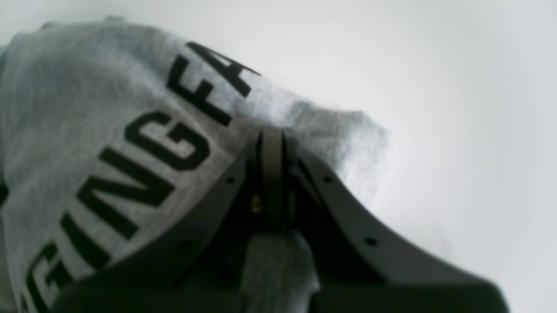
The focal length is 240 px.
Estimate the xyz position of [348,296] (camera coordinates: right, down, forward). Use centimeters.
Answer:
(1.2, 2.4, 4.0)

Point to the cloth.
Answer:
(342,139)

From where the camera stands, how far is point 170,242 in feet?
0.19

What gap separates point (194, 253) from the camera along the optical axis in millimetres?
56

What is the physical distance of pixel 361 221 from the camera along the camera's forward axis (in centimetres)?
6.5

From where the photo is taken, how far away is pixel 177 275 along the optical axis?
50 mm

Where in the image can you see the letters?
[139,172]

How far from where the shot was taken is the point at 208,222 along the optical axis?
0.07m

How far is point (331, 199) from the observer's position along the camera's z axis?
0.07 m

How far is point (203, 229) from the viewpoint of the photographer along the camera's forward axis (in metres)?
0.06

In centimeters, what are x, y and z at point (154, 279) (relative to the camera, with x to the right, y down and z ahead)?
(-2.6, 2.5, 4.9)

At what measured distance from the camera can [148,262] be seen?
0.175 feet
